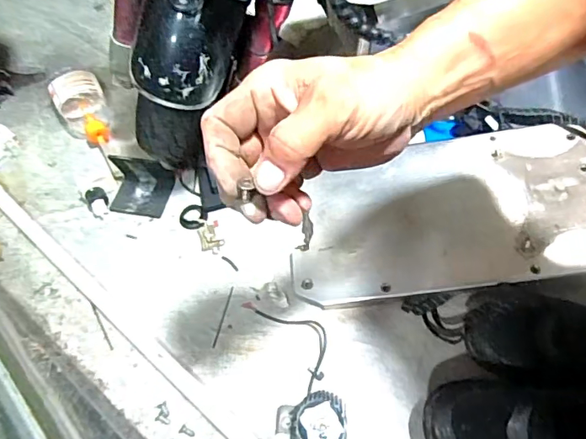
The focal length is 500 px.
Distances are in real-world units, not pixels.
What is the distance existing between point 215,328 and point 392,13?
0.449m

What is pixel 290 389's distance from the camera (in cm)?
58.8

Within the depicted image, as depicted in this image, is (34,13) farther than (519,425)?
Yes

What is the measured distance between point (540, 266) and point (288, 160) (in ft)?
1.487

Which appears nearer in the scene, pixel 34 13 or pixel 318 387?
pixel 318 387

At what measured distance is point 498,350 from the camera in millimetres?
556

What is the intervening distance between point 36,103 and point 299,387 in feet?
2.230

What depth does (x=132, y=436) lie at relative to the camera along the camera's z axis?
0.571 m

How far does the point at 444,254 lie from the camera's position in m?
0.626

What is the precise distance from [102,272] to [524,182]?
58.6cm

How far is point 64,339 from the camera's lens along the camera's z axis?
64.9cm

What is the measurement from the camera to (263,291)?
2.149ft

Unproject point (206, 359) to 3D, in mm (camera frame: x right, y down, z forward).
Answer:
(-105, 172, 615)

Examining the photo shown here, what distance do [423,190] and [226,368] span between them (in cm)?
34.8

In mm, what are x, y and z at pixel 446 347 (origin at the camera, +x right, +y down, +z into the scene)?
(185, 154, 592)

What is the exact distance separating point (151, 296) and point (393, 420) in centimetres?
34.3

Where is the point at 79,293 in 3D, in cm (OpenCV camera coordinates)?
(-28.5, 10.0, 67.9)

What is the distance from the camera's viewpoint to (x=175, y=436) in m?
0.571

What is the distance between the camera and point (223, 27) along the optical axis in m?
0.605

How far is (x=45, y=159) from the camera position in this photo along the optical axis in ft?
2.678

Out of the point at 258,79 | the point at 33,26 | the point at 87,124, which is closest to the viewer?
the point at 258,79

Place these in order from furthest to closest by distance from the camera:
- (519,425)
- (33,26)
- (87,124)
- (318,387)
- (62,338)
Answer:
1. (33,26)
2. (87,124)
3. (62,338)
4. (318,387)
5. (519,425)

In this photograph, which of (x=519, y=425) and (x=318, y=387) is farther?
(x=318, y=387)
